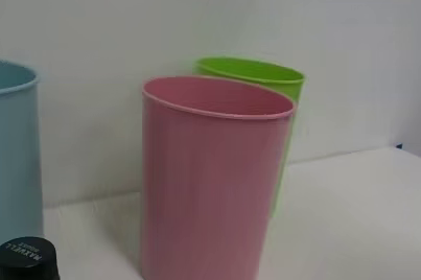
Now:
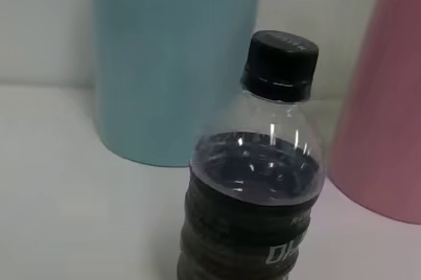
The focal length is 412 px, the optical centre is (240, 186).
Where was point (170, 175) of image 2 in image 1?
out of view
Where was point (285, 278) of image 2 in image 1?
out of view
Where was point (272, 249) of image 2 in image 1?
out of view
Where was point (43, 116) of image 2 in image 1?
out of view
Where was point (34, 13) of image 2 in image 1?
out of view
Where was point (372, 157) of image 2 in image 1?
[170, 258]
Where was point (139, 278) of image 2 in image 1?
out of view
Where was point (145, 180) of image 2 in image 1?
out of view
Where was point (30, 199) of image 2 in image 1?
out of view
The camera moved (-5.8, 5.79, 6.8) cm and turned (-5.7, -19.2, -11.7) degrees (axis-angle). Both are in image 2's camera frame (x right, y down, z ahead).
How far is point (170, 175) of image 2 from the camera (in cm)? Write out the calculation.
Same point in image 1: out of view, so can't triangulate
Depth: about 40.1 cm
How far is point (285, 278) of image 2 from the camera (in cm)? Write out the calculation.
Same point in image 1: out of view, so can't triangulate
Depth: about 23.7 cm
